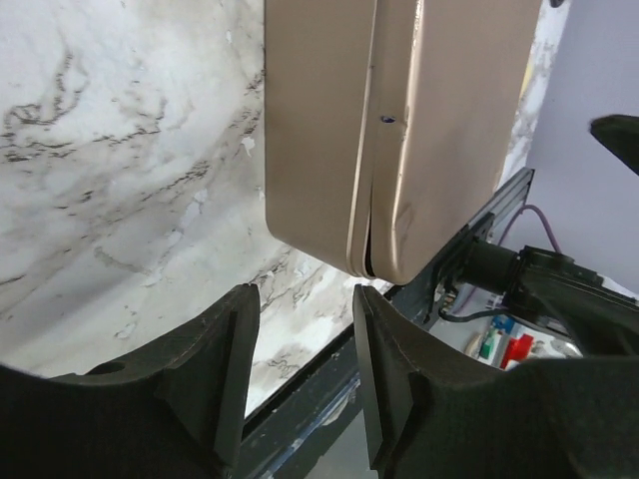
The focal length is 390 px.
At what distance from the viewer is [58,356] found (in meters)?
0.14

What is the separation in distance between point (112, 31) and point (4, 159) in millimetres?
50

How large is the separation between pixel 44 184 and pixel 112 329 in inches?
2.50

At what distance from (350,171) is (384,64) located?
1.62 inches

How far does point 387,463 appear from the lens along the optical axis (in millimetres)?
87

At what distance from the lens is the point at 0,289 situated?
120 mm

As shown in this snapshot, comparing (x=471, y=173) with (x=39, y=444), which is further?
(x=471, y=173)

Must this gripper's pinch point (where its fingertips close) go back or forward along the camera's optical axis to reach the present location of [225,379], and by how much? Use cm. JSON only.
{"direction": "back", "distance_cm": 4.4}

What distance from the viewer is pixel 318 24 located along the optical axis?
145 millimetres

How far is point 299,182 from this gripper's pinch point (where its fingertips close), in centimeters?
5.6

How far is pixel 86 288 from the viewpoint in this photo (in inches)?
5.54

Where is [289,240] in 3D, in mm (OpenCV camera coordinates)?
(-17, -2, 200)

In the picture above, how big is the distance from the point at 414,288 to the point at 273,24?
33.3 centimetres

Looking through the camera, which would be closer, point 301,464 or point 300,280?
point 300,280

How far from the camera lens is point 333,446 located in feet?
1.31

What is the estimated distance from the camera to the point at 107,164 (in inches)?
5.18

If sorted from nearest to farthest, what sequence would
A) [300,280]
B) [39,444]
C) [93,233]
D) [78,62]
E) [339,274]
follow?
[39,444]
[78,62]
[93,233]
[300,280]
[339,274]

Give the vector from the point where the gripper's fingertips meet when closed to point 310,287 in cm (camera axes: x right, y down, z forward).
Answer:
(-0.2, 1.0, 11.2)

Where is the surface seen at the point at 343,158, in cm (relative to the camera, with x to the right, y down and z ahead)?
(0.8, -3.5, 15.7)

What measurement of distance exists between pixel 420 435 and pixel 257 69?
0.512ft

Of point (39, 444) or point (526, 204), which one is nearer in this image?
point (39, 444)

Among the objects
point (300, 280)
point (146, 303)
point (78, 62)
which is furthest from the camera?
point (300, 280)

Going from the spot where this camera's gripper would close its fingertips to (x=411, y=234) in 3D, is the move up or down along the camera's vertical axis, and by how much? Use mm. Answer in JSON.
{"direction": "up", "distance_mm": 23}

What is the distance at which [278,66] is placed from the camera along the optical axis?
0.16 metres

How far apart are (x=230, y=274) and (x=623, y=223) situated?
0.72m

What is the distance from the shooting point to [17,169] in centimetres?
11.2

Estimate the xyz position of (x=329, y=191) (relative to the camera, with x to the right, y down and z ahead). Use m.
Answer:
(0.003, -0.023, 0.168)
